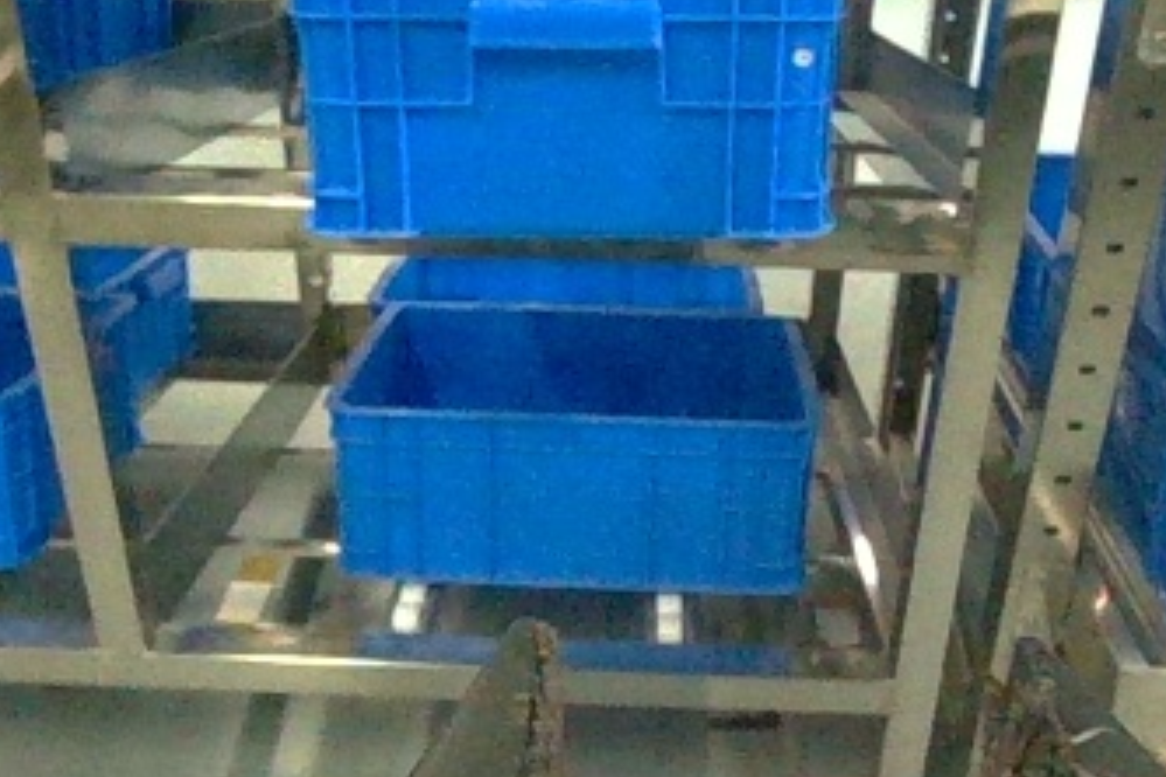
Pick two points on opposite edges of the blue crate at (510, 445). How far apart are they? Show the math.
True size ≈ 40.3 cm
Endpoints: (336, 438), (812, 458)
Size in pixels = √((812 - 336)² + (458 - 438)²) = 476 px
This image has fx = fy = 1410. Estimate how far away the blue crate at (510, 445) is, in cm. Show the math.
Distance = focal length · true size / size in pixels = 1410 · 40.3 / 476 = 119.4 cm
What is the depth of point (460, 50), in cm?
78.5
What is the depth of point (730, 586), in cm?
125.0
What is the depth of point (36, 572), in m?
1.37
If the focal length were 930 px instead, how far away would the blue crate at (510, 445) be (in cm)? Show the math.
Distance = focal length · true size / size in pixels = 930 · 40.3 / 476 = 78.7 cm
